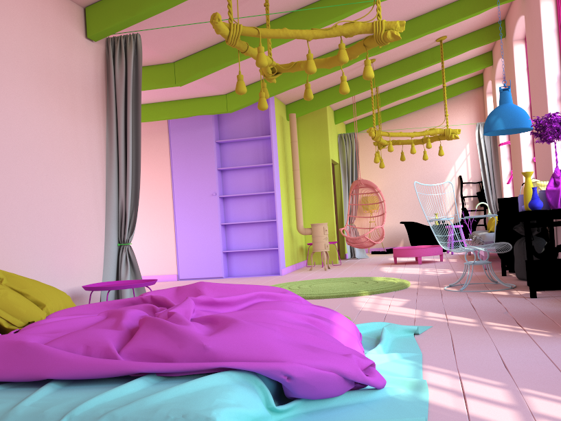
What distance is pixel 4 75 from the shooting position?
175 inches

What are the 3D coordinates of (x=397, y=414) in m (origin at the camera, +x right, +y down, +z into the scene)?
(0.50, 0.86, 2.56)

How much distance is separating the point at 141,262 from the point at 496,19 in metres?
7.38

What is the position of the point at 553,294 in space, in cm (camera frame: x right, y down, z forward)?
(262, 80, 581)

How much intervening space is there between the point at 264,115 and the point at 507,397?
8.23 m

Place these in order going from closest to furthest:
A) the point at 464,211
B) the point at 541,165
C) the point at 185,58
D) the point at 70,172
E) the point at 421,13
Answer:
the point at 70,172, the point at 185,58, the point at 541,165, the point at 421,13, the point at 464,211

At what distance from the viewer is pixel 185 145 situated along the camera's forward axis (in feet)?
34.4

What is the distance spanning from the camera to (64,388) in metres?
2.51

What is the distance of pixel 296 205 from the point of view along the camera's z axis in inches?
426

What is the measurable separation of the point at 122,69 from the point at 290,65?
65.4 inches

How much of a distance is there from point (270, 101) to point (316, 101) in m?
1.31

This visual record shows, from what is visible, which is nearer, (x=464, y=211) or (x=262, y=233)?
(x=262, y=233)

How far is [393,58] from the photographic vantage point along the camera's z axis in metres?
10.6

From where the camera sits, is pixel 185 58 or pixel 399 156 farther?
pixel 399 156

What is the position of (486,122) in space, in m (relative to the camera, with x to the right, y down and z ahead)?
(2.27, -0.97, 6.69)

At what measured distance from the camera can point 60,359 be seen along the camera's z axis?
2.53 metres

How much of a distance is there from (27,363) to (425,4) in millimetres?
7509

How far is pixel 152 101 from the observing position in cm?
972

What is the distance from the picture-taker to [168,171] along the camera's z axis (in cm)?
1058

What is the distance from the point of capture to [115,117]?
580 cm

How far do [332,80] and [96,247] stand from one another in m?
6.38

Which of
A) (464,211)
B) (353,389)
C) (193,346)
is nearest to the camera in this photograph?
(193,346)

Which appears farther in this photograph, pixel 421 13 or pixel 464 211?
pixel 464 211
